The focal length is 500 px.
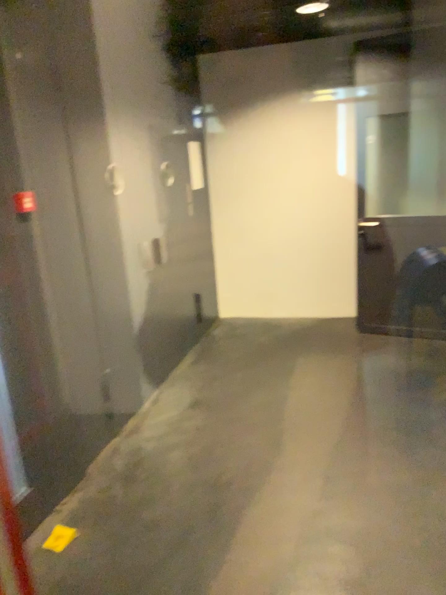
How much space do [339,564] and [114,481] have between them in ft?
4.14

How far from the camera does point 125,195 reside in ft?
11.2

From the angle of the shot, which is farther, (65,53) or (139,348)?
(139,348)

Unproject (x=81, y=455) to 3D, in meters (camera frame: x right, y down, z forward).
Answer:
(-0.79, 0.93, 2.81)

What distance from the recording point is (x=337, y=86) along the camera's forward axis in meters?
4.43

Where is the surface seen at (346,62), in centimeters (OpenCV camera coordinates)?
(107, -197, 432)

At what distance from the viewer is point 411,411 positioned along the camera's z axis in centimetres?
306

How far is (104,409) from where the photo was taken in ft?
10.3

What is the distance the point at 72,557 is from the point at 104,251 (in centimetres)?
170

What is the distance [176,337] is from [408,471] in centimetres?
224

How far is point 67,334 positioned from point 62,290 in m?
0.24

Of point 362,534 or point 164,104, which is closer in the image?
point 362,534

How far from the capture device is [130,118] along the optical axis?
348 centimetres

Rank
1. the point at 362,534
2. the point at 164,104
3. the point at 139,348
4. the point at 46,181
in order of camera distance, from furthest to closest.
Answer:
the point at 164,104, the point at 139,348, the point at 46,181, the point at 362,534

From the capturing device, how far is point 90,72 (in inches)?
116

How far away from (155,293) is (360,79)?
92.1 inches

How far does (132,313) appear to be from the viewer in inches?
135

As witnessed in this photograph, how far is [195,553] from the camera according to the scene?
6.97 feet

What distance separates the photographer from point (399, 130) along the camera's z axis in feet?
14.1

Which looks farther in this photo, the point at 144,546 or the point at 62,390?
the point at 62,390

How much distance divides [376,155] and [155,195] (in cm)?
199

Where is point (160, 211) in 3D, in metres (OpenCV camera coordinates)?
(-0.51, -0.66, 4.15)

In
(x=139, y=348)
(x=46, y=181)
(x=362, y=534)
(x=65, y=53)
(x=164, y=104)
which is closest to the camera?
(x=362, y=534)
